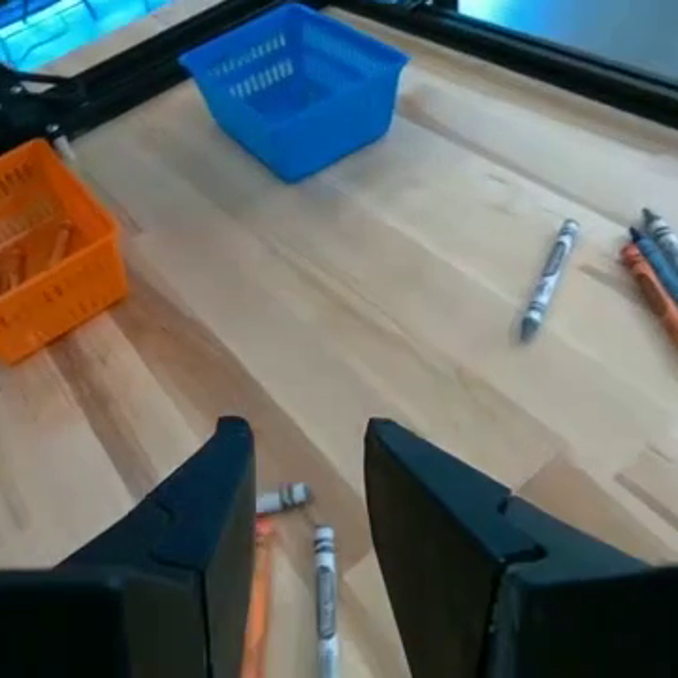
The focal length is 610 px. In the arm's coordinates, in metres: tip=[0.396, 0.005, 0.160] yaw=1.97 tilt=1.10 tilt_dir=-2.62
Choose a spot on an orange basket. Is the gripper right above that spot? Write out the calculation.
Orange basket: pixel (16, 245)
Going straight down, the gripper lands at: (395, 674)
Gap right in the image ≈ -0.237 m
Gap up in the image ≈ 0.300 m
Image right, in the arm's axes = (cos(yaw), sin(yaw)) = (cos(1.97), sin(1.97)) = (-0.389, 0.921)
Image up, in the arm's axes = (-sin(yaw), cos(yaw)) = (-0.921, -0.389)
Move = gap right · image right + gap up · image up = -0.237 · (-0.389, 0.921) + 0.300 · (-0.921, -0.389) = (-0.184, -0.335) m
Goal = tip + move = (0.396, 0.005) + (-0.184, -0.335) = (0.212, -0.330) m
Distance to move = √((-0.184)² + (-0.335)²) = 0.382 m
Lined up (within 0.02 m)? 0.382 ≥ 0.02, so no
